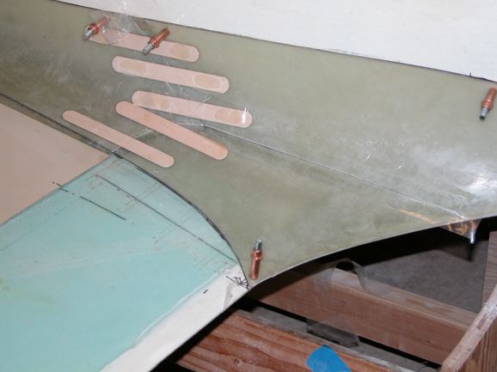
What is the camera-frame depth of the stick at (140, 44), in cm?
145.4
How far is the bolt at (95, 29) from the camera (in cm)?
145.1
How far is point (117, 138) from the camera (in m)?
1.431
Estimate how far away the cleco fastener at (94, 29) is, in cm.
145.1
